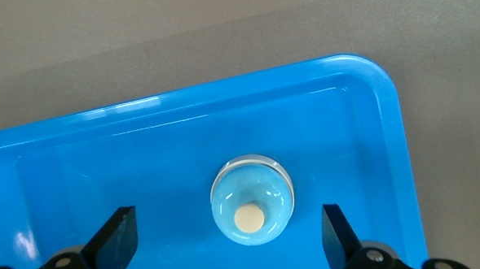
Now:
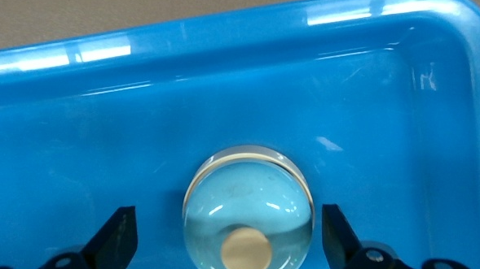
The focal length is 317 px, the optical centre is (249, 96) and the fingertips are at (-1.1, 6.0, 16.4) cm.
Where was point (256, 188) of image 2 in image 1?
[253, 181]
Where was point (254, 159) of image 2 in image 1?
[252, 163]
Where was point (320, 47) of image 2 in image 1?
[291, 90]
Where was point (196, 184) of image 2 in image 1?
[218, 180]
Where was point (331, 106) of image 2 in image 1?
[300, 125]
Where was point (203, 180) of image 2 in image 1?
[222, 177]
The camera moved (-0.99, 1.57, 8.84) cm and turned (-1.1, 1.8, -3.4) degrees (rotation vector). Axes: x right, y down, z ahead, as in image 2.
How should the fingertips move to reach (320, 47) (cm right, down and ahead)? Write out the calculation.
In image 1: (291, 90)
Lens distortion: small
With the camera's turn undone = (291, 90) rotated by (1.1, -1.8, 3.4) degrees = (281, 86)
Parallax in x = 281 - 320 = -39 px
Pixels from centre = 281 - 249 = 32 px
Depth = (focal length * move right - pixels from centre * move ahead) / parallax = (317 * (-0.99) - 32 * 8.84) / (-39) = (-313.83 - 282.88) / (-39) = -596.71 / (-39) = 15.3 cm
Right of the camera = (x - centre x) * depth / focal length = (320 - 249) * 15.3 / 317 = 3.4 cm
Down from the camera = (y - centre y) * depth / focal length = (47 - 96) * 15.3 / 317 = -2.4 cm
Offset = (right, down, depth) - fingertips = (3.4, -2.4, 15.3) - (-1.1, 6.0, 16.4) = (4.5, -8.4, -1.1) cm
If I closed now, would that point be between the fingertips? no
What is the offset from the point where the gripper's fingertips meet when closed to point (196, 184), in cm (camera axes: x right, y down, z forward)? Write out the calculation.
In image 1: (218, 180)
Lens distortion: small
With the camera's turn undone = (218, 180) rotated by (1.1, -1.8, 3.4) degrees = (203, 172)
Parallax in y = 172 - 184 = -12 px
Pixels from centre = 172 - 96 = 76 px
Depth = (focal length * move down - pixels from centre * move ahead) / parallax = (317 * 1.57 - 76 * 8.84) / (-12) = (497.69 - 671.84) / (-12) = -174.15 / (-12) = 14.5 cm
Right of the camera = (x - centre x) * depth / focal length = (196 - 249) * 14.5 / 317 = -2.4 cm
Down from the camera = (y - centre y) * depth / focal length = (184 - 96) * 14.5 / 317 = 4.0 cm
Offset = (right, down, depth) - fingertips = (-2.4, 4.0, 14.5) - (-1.1, 6.0, 16.4) = (-1.3, -2.0, -1.9) cm
If I closed now, would that point be between the fingertips? no
